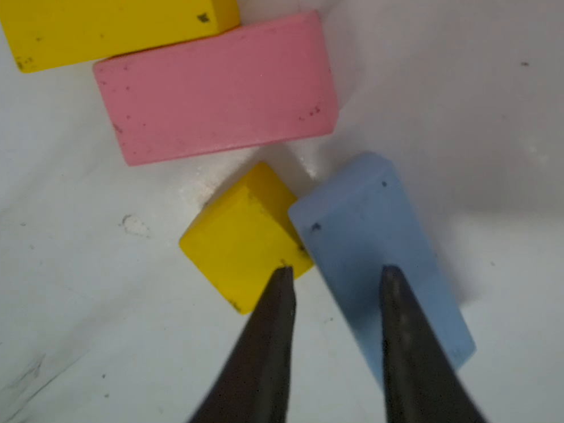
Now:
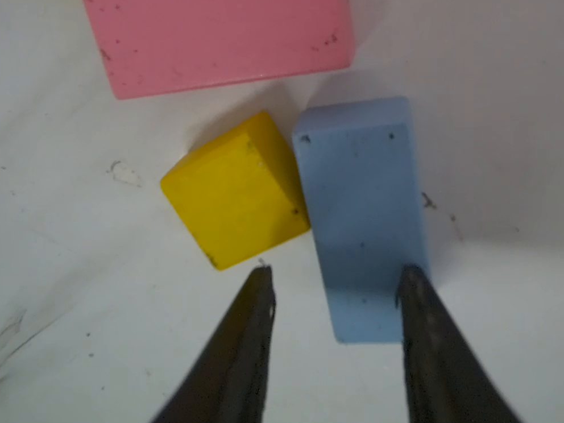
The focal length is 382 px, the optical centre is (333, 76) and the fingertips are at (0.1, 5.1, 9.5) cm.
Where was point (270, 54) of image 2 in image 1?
[263, 124]
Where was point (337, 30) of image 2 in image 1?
[320, 103]
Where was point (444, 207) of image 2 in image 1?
[429, 246]
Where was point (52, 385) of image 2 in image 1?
out of view
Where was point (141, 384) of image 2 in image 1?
[155, 420]
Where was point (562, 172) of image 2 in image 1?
[528, 210]
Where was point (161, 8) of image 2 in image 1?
[166, 88]
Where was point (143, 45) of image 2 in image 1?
[151, 119]
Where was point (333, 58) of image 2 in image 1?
[318, 125]
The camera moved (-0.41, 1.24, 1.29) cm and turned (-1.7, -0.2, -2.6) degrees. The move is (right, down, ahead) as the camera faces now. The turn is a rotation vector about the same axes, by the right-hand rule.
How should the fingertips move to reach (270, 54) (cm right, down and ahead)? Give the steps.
Same point in image 1: (263, 124)
Lens distortion: small, but non-square pixels can throw off triangulation
Depth ~ 8.7 cm
Right of the camera = (x - centre x) * depth / focal length = (270 - 333) * 8.7 / 382 = -1.4 cm
Down from the camera = (y - centre y) * depth / focal length = (54 - 76) * 8.7 / 382 = -0.5 cm
From the fingertips = (right, down, depth) - fingertips = (-1.4, -0.5, 8.7) - (0.1, 5.1, 9.5) = (-1.5, -5.6, -0.8) cm
Between the fingers? no
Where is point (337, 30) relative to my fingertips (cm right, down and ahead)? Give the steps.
Same point in image 1: (320, 103)
Lens distortion: small, but non-square pixels can throw off triangulation
Depth ~ 8.3 cm
Right of the camera = (x - centre x) * depth / focal length = (337 - 333) * 8.3 / 382 = 0.1 cm
Down from the camera = (y - centre y) * depth / focal length = (30 - 76) * 8.3 / 382 = -1.0 cm
From the fingertips = (right, down, depth) - fingertips = (0.1, -1.0, 8.3) - (0.1, 5.1, 9.5) = (0.0, -6.1, -1.2) cm
Between the fingers? no
